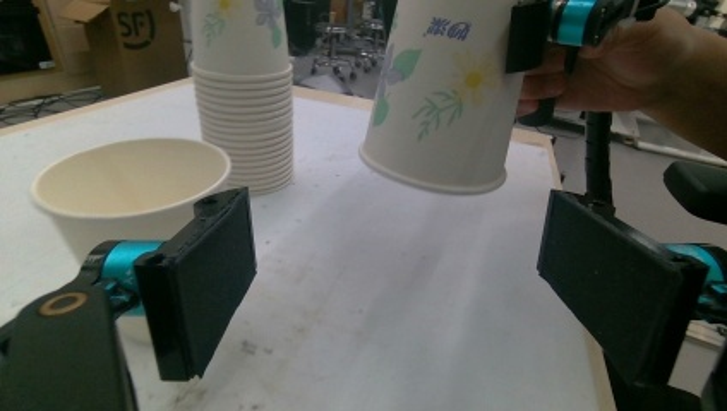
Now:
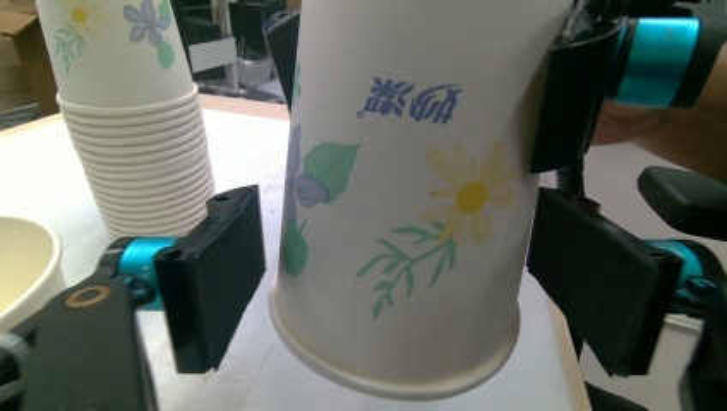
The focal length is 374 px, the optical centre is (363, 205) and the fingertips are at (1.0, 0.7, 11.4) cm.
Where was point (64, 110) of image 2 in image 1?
[196, 76]
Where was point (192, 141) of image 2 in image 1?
[284, 108]
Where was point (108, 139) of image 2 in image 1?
[228, 100]
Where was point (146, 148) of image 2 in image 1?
[253, 109]
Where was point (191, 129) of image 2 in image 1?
[284, 98]
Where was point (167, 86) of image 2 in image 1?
[274, 61]
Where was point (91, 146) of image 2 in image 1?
[214, 105]
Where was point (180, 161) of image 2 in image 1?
[275, 123]
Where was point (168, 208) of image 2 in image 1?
[263, 160]
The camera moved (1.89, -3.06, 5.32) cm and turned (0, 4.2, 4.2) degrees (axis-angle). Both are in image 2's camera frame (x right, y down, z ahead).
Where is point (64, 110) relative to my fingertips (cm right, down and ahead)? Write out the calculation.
In image 1: (196, 76)
Lens distortion: small
Corrected for the turn = (196, 76) rotated by (0, -4.2, -4.2) degrees = (152, 85)
Parallax in x = 152 - 64 = 88 px
Pixels from centre = 152 - 363 = -211 px
Depth = (focal length * move right - pixels from centre * move ahead) / parallax = (374 * 1.89 - (-211) * 5.32) / 88 = (706.86 - (-1122.52)) / 88 = 1829.38 / 88 = 20.8 cm
Right of the camera ~ -16.9 cm
Down from the camera ~ -5.4 cm
Offset = (right, down, depth) - fingertips = (-16.9, -5.4, 20.8) - (1.0, 0.7, 11.4) = (-17.9, -6.1, 9.4) cm
Would closing now pinch that exact spot? no
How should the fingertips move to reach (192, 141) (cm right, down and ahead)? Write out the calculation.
In image 1: (284, 108)
Lens distortion: small
Corrected for the turn = (284, 108) rotated by (0, -4.2, -4.2) degrees = (248, 113)
Parallax in x = 248 - 192 = 56 px
Pixels from centre = 248 - 363 = -115 px
Depth = (focal length * move right - pixels from centre * move ahead) / parallax = (374 * 1.89 - (-115) * 5.32) / 56 = (706.86 - (-611.8)) / 56 = 1318.66 / 56 = 23.5 cm
Right of the camera = (x - centre x) * depth / focal length = (192 - 363) * 23.5 / 374 = -10.7 cm
Down from the camera = (y - centre y) * depth / focal length = (141 - 205) * 23.5 / 374 = -4.0 cm
Offset = (right, down, depth) - fingertips = (-10.7, -4.0, 23.5) - (1.0, 0.7, 11.4) = (-11.7, -4.7, 12.1) cm
Would closing now pinch that exact spot? no
